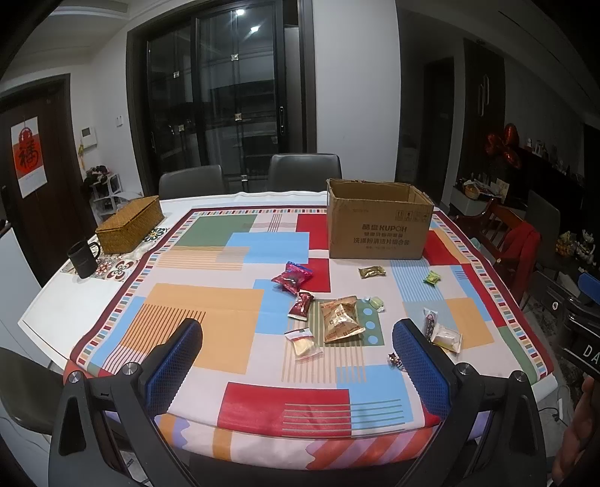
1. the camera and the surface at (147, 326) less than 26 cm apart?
No.
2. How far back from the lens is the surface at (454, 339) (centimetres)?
30.0 cm.
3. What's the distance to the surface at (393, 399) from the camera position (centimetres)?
I'd say 25.9 cm.
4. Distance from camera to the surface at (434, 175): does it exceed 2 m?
Yes.
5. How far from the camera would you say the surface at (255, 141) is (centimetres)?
Maybe 161.8 cm.
